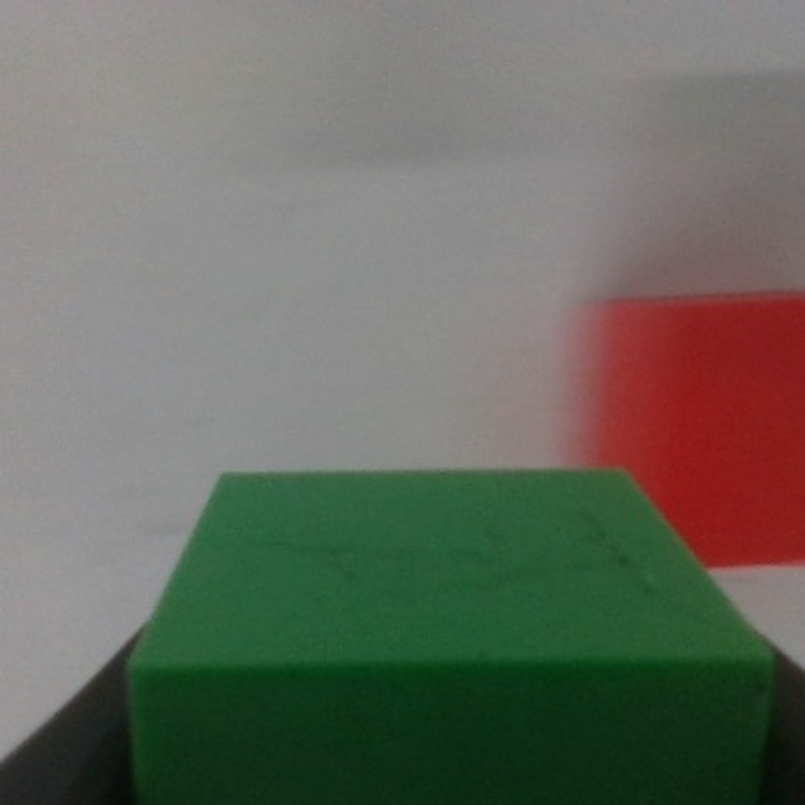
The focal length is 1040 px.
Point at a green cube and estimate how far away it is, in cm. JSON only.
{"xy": [449, 655], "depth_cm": 9.4}
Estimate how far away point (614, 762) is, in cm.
9.5
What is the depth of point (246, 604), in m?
0.10
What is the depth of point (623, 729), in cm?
9.4
